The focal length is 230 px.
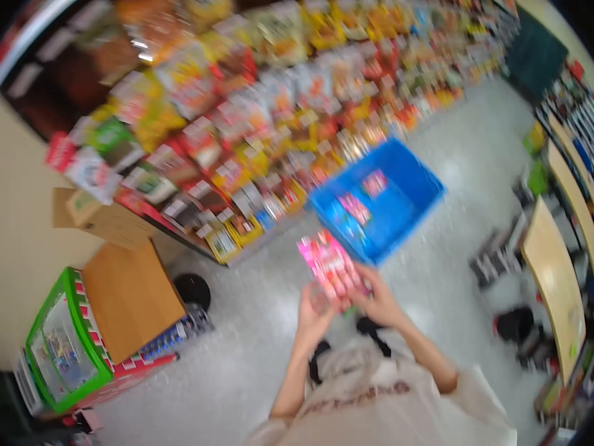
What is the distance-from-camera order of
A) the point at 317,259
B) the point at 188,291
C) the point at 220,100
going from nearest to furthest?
the point at 317,259, the point at 220,100, the point at 188,291

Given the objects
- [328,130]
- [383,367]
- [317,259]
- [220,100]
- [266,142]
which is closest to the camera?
[383,367]

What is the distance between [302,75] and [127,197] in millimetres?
798

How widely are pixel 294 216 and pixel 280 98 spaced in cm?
81.1

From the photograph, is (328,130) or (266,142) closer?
(266,142)

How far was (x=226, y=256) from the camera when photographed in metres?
1.380

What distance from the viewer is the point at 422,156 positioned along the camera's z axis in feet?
5.462

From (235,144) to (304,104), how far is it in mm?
364

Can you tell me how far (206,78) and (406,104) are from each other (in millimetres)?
1523

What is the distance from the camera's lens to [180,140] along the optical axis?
650mm

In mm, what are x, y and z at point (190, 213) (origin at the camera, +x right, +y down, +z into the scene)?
(-508, -49, 1001)

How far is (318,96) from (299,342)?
3.111 feet

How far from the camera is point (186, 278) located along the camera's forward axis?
1.437 meters

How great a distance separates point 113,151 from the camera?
0.543 m

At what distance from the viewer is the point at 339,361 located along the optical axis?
1.595 ft

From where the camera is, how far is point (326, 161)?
149.1 centimetres

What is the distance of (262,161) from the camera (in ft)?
3.529

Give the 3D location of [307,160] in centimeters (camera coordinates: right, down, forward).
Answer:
(5.8, -34.9, 124.4)

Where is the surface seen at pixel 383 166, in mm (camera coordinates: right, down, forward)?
(483, -317, 1177)

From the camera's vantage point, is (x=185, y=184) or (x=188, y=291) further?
(x=188, y=291)

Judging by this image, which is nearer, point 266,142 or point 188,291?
point 266,142

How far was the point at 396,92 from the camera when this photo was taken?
127.6 cm

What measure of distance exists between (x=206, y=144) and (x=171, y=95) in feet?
0.820
